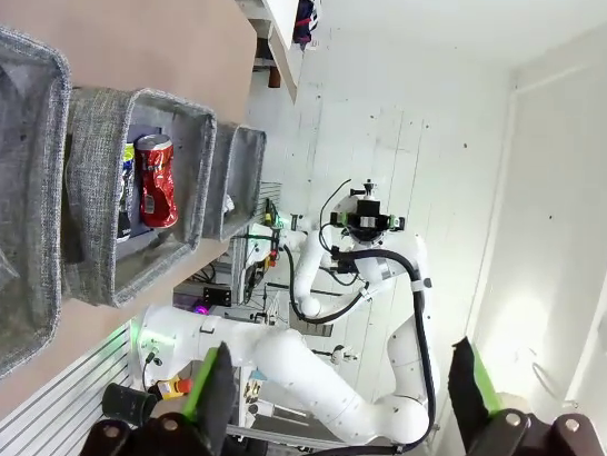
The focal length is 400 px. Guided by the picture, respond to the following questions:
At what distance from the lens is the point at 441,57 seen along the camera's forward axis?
3.230m

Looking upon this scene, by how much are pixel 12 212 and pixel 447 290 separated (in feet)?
12.181

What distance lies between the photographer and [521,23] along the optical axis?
2272mm

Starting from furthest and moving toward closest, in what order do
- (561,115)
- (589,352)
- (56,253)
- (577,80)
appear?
(561,115) > (577,80) > (589,352) > (56,253)

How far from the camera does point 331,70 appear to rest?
3.345m

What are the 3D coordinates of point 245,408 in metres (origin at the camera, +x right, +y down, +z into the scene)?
(-0.344, 1.034, 2.147)

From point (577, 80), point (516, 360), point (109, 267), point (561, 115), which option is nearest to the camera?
point (109, 267)

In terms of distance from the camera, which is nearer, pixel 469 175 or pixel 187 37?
pixel 187 37

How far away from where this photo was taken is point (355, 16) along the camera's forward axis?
290.1 centimetres

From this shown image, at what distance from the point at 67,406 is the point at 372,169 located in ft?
10.361

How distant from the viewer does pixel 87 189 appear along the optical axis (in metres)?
0.331

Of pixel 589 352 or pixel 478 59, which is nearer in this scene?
pixel 589 352

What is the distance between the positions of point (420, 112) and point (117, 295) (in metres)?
3.370

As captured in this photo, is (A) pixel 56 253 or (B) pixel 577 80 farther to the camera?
(B) pixel 577 80

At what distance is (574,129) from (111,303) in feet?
9.153

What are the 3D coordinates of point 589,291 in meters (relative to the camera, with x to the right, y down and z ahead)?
(1.606, 0.342, 1.844)

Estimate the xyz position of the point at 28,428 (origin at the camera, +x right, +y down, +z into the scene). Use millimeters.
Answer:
(-445, 311, 478)

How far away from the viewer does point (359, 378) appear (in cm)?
381.7

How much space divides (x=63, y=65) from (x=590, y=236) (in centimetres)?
249.0

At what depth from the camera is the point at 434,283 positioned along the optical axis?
11.737ft

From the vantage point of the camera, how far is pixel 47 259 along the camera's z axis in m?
0.270

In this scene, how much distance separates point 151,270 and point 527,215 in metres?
3.006

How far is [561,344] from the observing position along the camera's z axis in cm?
201.2
